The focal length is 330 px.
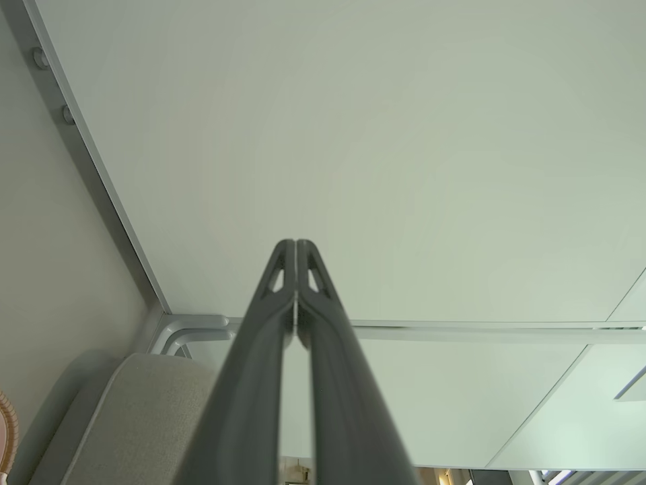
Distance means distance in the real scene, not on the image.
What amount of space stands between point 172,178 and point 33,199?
24.1 centimetres

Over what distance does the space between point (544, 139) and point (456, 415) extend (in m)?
0.945

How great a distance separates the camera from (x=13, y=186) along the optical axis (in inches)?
18.37

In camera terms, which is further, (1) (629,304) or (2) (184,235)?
(1) (629,304)

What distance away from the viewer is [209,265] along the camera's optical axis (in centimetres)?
74.9

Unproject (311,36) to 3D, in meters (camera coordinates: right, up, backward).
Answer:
(-0.016, 0.302, -0.466)

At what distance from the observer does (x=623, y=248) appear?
693 mm

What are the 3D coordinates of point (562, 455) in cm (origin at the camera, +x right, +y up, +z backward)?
(87.0, -77.5, -125.9)

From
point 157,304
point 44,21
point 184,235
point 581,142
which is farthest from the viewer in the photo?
point 157,304

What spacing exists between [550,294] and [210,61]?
2.770ft

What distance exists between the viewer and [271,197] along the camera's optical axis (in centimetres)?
63.9

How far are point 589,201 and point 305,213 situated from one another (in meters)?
0.515

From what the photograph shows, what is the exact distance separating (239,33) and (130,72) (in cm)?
19.4

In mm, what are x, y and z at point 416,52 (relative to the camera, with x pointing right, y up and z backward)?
(135, 277, -477)

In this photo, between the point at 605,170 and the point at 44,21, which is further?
the point at 605,170

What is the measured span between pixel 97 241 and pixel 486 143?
0.799 metres

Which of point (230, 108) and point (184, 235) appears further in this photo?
point (184, 235)

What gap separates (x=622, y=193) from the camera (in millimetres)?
611

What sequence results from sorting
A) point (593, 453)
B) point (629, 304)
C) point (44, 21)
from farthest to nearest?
point (593, 453) → point (629, 304) → point (44, 21)

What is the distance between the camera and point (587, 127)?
53.9 cm

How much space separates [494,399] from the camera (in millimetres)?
1052

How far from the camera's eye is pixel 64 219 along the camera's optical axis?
0.579m

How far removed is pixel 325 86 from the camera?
511 mm
